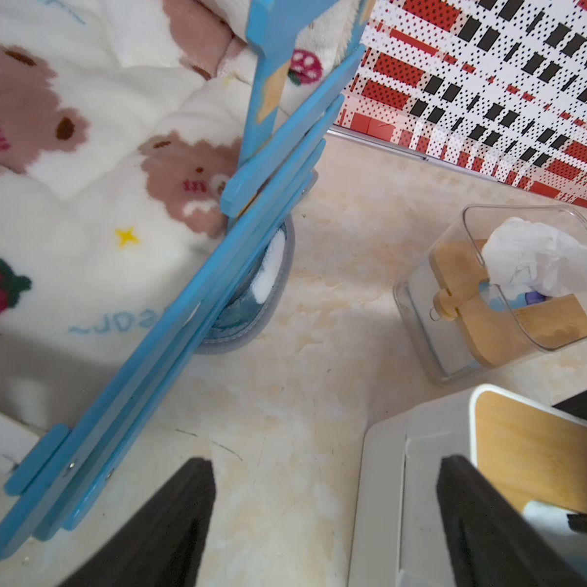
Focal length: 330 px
Along the approach axis only, how far from the fingertips to the crib, in inches? Return JSON.

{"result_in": 0.4}

Looking at the image, does the crib sit to the right of the end effector? Return JSON.

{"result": false}

